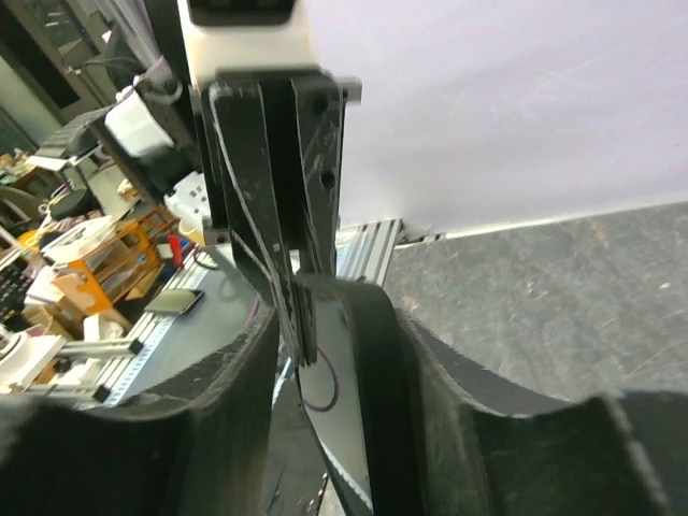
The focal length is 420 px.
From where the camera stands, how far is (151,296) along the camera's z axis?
2762 mm

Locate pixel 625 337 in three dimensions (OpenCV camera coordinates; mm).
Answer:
(317, 88, 467)

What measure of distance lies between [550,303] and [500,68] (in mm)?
333

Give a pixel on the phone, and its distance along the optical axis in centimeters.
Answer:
(175,301), 93.2 centimeters

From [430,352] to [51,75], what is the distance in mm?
5429

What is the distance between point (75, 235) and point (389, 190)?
2.416 metres

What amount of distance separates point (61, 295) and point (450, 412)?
2.983 m

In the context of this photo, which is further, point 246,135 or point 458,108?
point 458,108

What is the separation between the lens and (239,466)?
9.0cm

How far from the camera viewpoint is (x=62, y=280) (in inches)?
94.80

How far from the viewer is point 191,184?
0.488m

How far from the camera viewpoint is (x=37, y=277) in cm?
265.5

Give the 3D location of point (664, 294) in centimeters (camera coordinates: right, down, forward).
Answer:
(37.6, 4.1, 48.5)

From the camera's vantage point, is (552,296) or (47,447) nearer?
(47,447)

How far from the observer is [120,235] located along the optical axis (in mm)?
2643

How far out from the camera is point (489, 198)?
0.733 m

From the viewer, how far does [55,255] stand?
93.29 inches

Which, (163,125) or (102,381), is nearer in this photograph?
(163,125)
